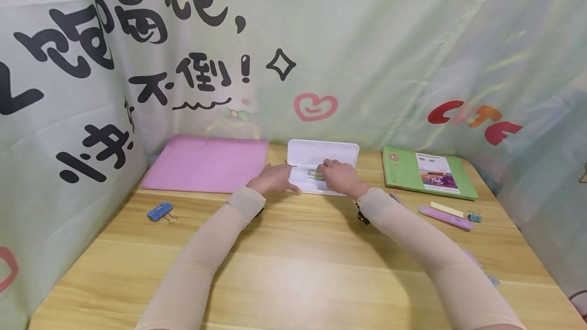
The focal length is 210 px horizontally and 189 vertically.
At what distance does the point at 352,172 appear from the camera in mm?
512

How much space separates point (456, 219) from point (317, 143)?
400 mm

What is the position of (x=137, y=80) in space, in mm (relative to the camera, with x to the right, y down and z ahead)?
(-358, -220, 507)

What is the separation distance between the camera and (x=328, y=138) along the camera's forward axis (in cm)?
69.4

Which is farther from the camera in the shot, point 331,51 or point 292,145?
point 292,145

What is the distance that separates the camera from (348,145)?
1.960 feet

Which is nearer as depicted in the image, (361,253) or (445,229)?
(361,253)

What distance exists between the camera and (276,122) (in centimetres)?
66.4

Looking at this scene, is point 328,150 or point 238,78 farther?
point 328,150

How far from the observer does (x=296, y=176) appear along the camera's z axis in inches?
24.44

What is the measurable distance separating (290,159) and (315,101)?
0.632ft

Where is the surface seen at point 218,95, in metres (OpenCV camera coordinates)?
(-0.199, -0.215, 0.595)

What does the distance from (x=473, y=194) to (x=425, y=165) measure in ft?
0.465

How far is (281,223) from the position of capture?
1.711 ft

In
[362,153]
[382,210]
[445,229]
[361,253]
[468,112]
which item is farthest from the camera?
[362,153]

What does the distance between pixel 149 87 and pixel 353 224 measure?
2.027 feet

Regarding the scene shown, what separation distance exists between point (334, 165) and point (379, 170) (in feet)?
0.700

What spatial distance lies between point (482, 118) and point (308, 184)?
20.58 inches

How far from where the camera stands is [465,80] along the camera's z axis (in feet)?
1.656

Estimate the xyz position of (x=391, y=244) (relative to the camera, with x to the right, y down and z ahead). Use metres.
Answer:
(0.228, 0.199, 0.483)

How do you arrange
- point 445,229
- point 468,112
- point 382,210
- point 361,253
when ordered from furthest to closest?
point 468,112
point 445,229
point 361,253
point 382,210

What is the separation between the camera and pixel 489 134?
1.975 feet

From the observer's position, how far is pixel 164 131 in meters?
0.646
